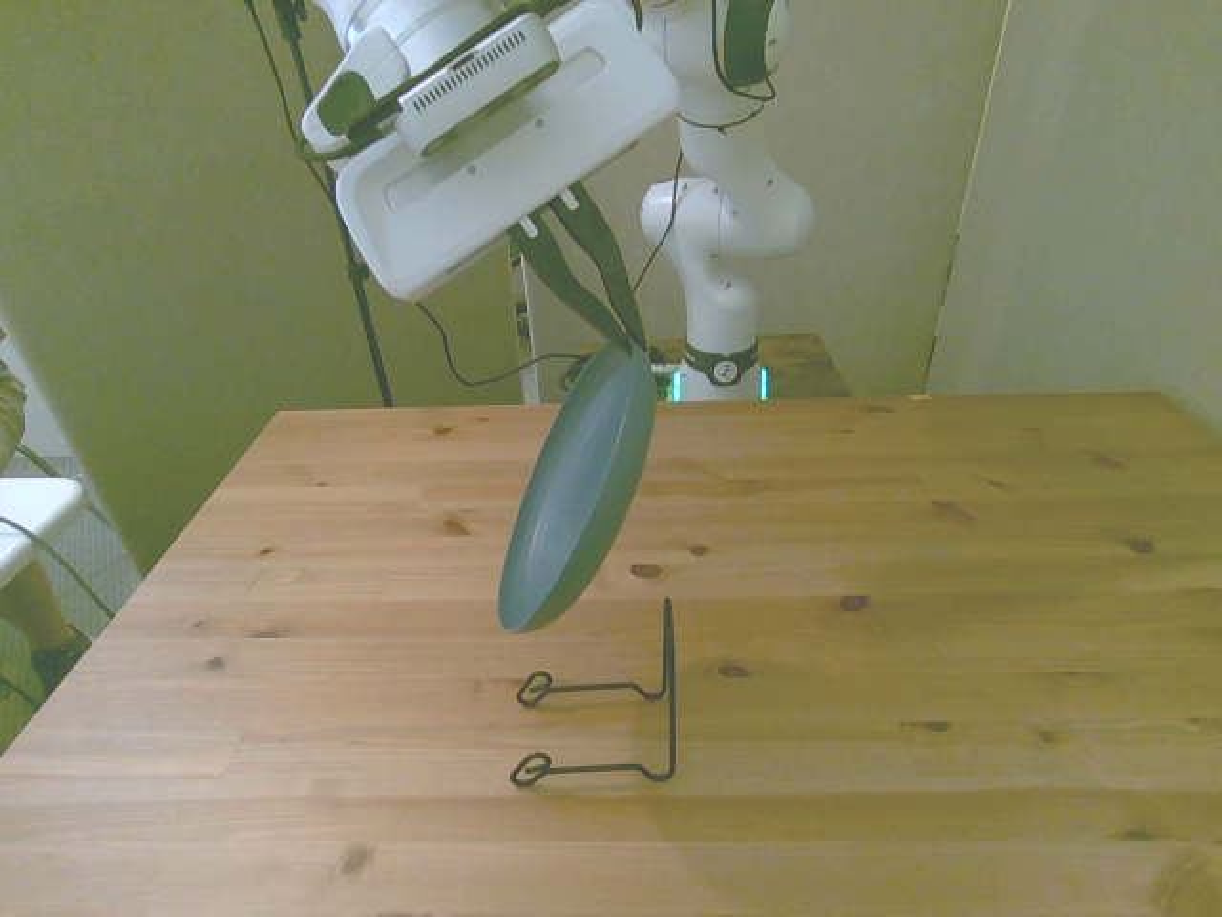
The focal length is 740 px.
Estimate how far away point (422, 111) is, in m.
0.402
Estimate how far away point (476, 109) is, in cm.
40.5
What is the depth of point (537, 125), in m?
0.406
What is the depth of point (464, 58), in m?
0.387
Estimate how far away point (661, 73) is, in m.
0.407
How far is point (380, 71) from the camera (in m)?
0.379
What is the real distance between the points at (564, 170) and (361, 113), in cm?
10.8
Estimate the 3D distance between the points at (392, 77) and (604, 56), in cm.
11.3
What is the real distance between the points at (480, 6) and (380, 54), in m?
0.057
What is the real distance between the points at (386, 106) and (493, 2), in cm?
7.8
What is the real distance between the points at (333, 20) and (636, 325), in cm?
22.7
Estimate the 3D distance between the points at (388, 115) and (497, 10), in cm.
7.9
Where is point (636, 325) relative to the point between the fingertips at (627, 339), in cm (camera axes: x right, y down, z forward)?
0.5, -0.6, -1.1
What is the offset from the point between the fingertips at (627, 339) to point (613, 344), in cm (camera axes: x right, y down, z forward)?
-0.8, 0.5, -1.1
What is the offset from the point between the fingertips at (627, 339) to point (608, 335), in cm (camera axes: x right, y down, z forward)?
-1.1, 0.0, -1.2
